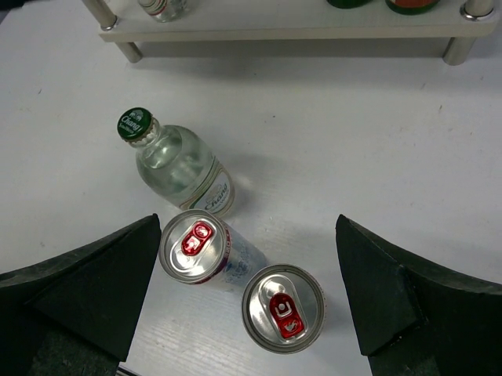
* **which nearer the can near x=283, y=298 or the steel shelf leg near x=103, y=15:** the can
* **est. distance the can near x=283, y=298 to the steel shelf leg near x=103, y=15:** 446 millimetres
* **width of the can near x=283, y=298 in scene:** 50 millimetres
